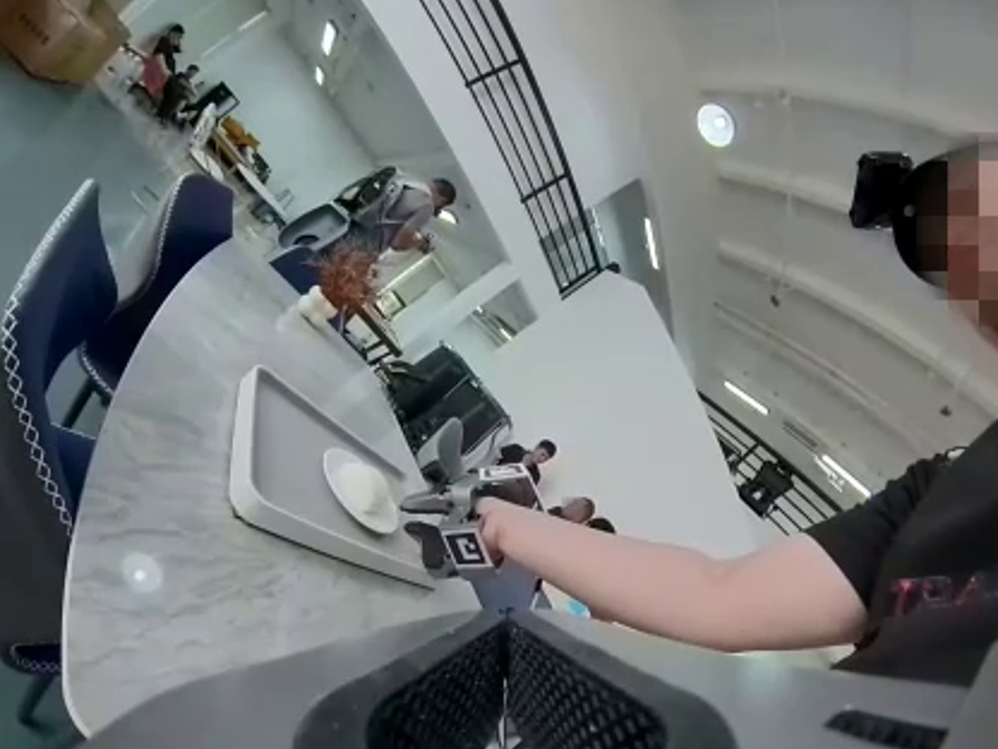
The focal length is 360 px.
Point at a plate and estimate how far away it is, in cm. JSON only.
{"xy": [380, 522], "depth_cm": 51.8}
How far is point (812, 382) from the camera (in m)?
5.35
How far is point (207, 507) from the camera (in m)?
0.28
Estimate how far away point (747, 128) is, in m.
3.59
